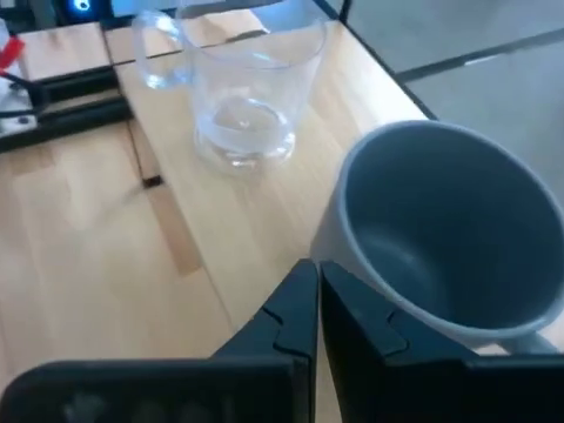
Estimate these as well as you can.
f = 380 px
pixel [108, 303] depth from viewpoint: 32.8 cm
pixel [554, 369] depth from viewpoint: 3.5 cm
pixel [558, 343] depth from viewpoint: 19.5 cm
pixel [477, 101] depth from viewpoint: 154.4 cm
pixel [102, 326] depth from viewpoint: 31.8 cm
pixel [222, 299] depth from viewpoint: 19.5 cm
